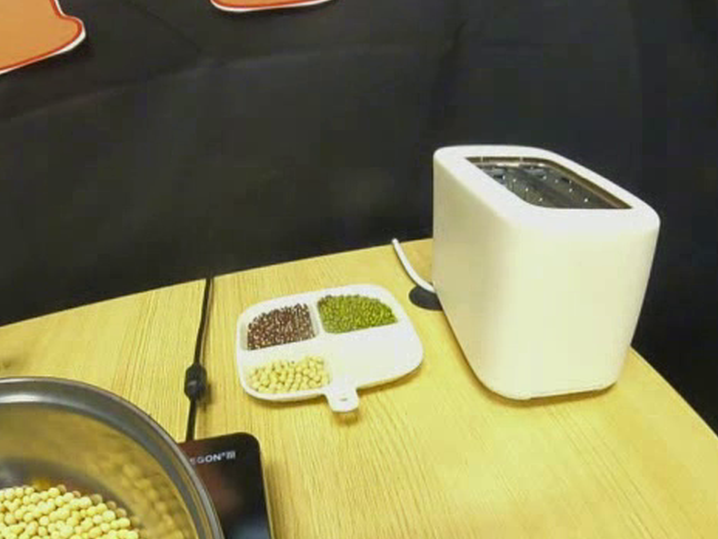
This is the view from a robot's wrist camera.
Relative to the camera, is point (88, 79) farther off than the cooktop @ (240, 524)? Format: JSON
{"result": true}

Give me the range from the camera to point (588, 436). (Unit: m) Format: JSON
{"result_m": 0.307}

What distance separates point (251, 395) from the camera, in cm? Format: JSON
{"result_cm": 37.5}

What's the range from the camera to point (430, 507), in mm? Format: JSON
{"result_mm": 265}

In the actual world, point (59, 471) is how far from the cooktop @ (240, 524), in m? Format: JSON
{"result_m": 0.097}

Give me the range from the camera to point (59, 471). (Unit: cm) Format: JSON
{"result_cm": 18.8}

